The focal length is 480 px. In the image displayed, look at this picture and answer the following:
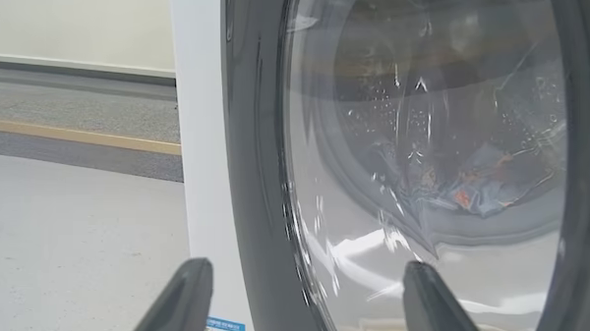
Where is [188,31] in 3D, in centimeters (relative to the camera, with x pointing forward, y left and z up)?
(47.9, 10.0, 12.5)

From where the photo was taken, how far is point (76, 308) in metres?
0.905

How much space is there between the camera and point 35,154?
5.156 feet

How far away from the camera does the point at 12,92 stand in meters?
1.686

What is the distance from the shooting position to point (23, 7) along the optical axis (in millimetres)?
1575

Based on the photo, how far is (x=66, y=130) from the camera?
1467 mm

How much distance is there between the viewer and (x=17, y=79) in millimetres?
1705

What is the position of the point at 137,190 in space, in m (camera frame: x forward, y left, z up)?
(1.359, 0.434, -0.071)

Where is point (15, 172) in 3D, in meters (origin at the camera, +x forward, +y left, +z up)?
(1.454, 0.815, -0.023)

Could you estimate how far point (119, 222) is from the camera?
1201mm

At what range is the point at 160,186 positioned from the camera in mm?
1385

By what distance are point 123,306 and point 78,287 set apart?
0.406ft

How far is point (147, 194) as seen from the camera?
4.388 ft
